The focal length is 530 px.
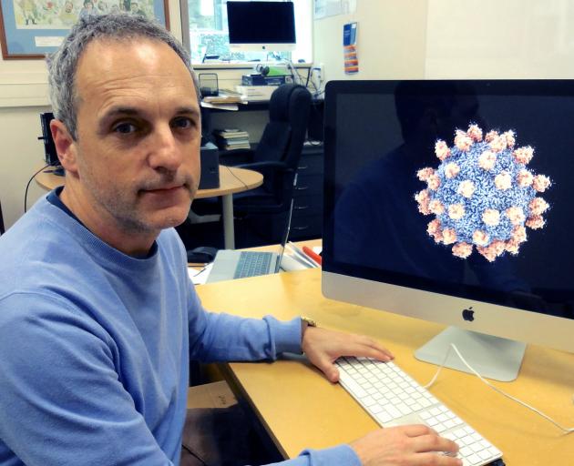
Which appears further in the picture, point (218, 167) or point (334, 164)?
point (218, 167)

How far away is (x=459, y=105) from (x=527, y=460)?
581mm

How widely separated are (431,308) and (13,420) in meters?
0.73

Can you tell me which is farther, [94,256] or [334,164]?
[334,164]

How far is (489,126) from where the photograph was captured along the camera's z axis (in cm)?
91

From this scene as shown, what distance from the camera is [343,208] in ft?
3.59

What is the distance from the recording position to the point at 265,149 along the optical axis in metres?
3.73

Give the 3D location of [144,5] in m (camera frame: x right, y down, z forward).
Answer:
(-1.01, -1.62, 3.73)

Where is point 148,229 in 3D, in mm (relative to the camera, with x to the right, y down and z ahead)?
(-220, -5, 836)

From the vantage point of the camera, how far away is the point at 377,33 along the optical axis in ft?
11.4

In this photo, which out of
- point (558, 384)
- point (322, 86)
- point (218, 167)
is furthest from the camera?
point (322, 86)

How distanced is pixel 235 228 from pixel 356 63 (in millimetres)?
1485

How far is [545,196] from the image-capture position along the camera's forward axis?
0.88 metres

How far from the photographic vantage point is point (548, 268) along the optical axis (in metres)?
0.89

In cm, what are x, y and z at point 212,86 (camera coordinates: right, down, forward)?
(-57, -113, 407)

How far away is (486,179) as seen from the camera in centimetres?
92

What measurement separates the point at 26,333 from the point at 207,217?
3818mm

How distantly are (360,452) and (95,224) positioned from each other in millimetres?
525

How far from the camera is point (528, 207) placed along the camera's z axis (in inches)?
35.2

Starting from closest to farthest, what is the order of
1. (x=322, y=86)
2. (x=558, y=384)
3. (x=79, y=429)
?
(x=79, y=429)
(x=558, y=384)
(x=322, y=86)

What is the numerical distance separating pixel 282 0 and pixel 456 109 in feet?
12.5

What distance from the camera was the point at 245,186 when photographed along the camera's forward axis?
280 cm
